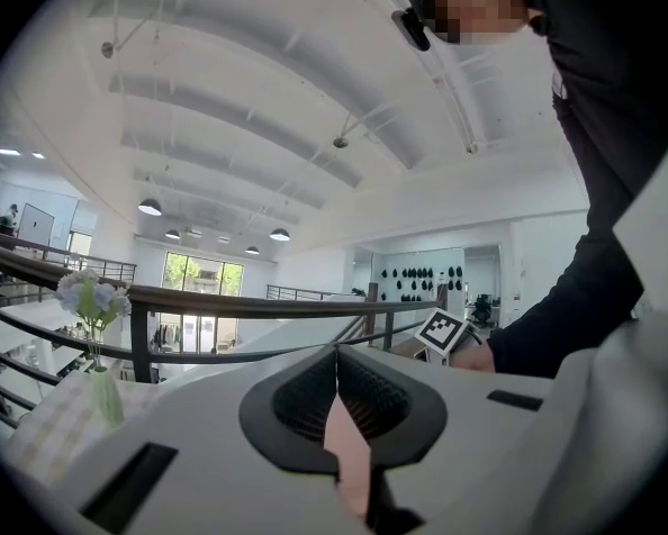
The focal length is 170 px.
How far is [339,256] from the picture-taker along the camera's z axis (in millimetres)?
4428

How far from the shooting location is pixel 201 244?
16.987ft

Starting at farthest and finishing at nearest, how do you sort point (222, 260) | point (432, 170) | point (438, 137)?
point (222, 260) → point (432, 170) → point (438, 137)

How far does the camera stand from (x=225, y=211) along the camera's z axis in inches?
203.46

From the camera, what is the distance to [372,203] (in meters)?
3.594

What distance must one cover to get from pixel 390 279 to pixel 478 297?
3673mm

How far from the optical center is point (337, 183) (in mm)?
3994

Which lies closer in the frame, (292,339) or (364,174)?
(292,339)

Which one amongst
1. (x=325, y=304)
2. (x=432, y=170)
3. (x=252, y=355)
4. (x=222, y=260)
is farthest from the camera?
(x=222, y=260)

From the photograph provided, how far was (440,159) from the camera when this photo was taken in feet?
8.105

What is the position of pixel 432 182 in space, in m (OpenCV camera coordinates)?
(1.757, -1.513, 2.592)

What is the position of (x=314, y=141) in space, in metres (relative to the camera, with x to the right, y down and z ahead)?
(-0.377, -2.406, 2.771)

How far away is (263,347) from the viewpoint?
79.11 inches

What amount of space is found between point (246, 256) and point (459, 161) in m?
7.272

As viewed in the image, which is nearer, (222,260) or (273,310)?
(273,310)

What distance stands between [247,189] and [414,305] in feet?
15.901

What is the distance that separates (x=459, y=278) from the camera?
143.08 inches

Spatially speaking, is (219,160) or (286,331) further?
(219,160)

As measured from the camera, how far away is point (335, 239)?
14.406ft

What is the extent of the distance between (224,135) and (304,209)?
3131mm

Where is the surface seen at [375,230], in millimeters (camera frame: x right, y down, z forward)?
(861, -768, 3463)

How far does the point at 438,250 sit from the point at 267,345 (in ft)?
14.694

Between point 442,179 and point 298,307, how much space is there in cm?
316.1
